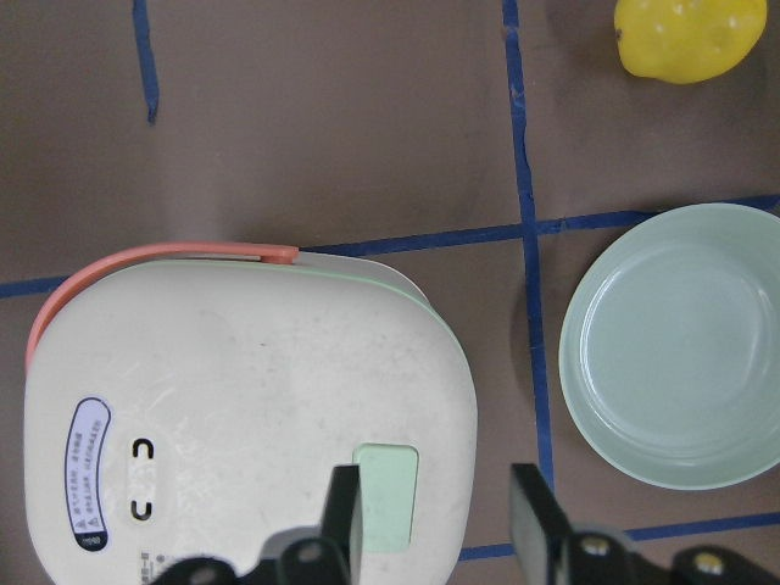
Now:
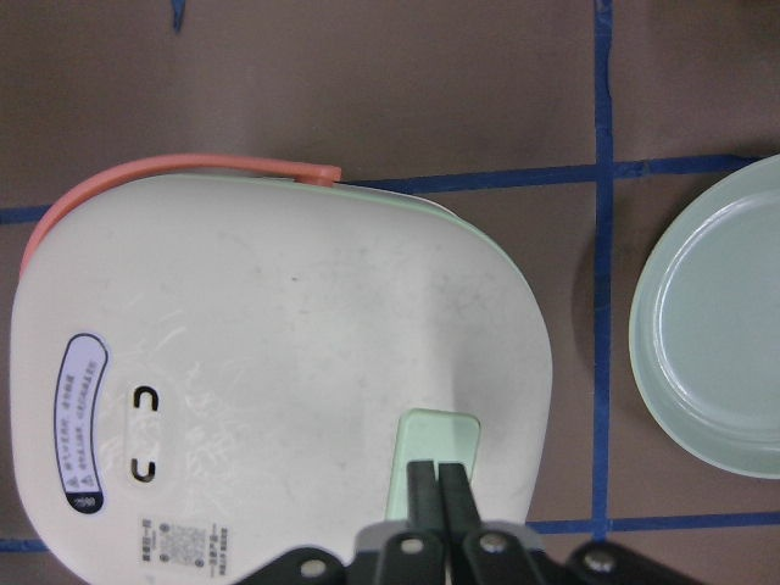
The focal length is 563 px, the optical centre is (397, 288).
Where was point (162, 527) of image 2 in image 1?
[158, 558]
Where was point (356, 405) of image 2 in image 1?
[317, 443]
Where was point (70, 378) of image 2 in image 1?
[78, 435]
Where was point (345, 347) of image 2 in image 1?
[306, 397]
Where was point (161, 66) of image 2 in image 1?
[138, 154]
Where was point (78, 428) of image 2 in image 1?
[85, 477]
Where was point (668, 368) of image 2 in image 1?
[596, 396]
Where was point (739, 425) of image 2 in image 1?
[662, 443]
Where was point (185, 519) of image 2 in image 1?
[178, 550]
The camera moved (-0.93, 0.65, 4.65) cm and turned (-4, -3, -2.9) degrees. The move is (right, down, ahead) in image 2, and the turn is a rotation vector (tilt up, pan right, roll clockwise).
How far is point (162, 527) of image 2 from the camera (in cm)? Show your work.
In image 1: (158, 558)
Lens distortion: small
Without the rotation = (158, 558) rotated by (4, 3, 2.9) degrees = (187, 495)
Disparity in y = 495 − 527 = -32 px
Pixels from centre = 495 − 288 = 207 px
Depth = (focal length × move down − pixels from centre × move ahead) / disparity = (563 × 0.65 − 207 × 4.65) / (-32) = (365.95 − 962.55) / (-32) = -596.6 / (-32) = 18.6 cm
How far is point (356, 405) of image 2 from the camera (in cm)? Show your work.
In image 1: (317, 443)
Lens distortion: small
Without the rotation = (317, 443) rotated by (4, 3, 2.9) degrees = (341, 397)
Disparity in x = 341 − 356 = -15 px
Pixels from centre = 341 − 397 = -56 px
Depth = (focal length × move right − pixels from centre × move ahead) / disparity = (563 × (-0.93) − (-56) × 4.65) / (-15) = (-523.59 − (-260.4)) / (-15) = -263.19 / (-15) = 17.5 cm
